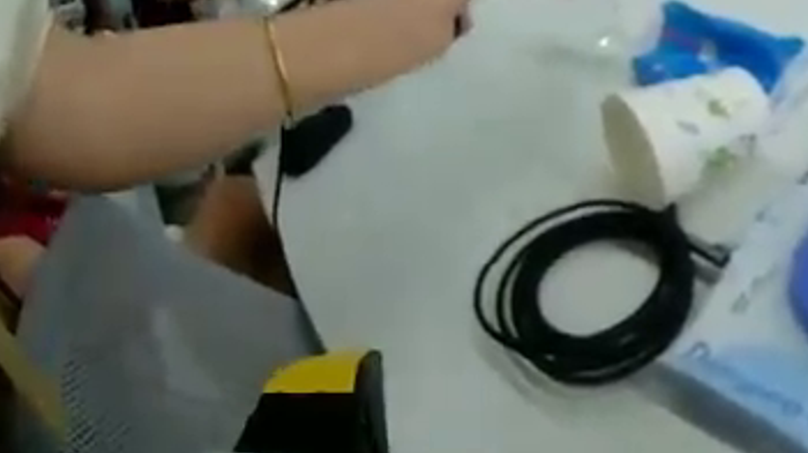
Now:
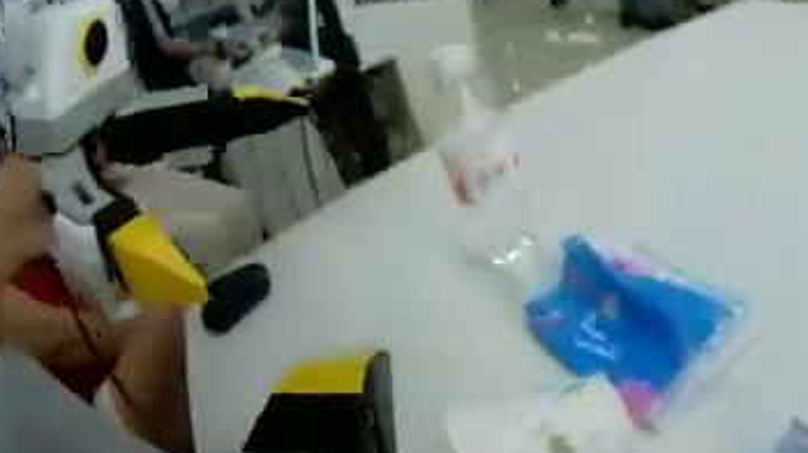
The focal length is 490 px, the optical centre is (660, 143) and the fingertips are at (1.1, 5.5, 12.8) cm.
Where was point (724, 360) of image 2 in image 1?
out of view
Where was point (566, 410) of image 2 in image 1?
[716, 82]
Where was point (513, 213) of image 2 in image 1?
[606, 5]
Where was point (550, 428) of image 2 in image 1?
[707, 94]
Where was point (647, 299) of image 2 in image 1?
[742, 35]
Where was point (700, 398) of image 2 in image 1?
[797, 105]
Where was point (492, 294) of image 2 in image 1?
[592, 69]
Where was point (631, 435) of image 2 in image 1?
[765, 105]
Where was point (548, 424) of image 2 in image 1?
[704, 91]
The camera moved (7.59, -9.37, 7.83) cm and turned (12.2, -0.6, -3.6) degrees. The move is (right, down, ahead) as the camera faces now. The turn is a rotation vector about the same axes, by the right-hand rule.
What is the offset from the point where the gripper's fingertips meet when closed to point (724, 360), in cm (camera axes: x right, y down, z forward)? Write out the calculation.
Same point in image 1: out of view, so can't triangulate
Estimated depth ~ 27.3 cm
Right of the camera ~ 3.8 cm
Down from the camera ~ 13.1 cm
Offset = (right, down, depth) - fingertips = (3.8, 13.1, 27.3) - (1.1, 5.5, 12.8) = (2.7, 7.6, 14.5) cm
Would the fingertips close on that exact spot? no
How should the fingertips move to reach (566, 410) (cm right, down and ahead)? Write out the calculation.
Same point in image 1: (716, 82)
Lens distortion: too large to triangulate
Estimated depth ~ 19.5 cm
Right of the camera ~ -4.3 cm
Down from the camera ~ 12.1 cm
Offset = (right, down, depth) - fingertips = (-4.3, 12.1, 19.5) - (1.1, 5.5, 12.8) = (-5.4, 6.6, 6.7) cm
Would the fingertips close on that exact spot? no
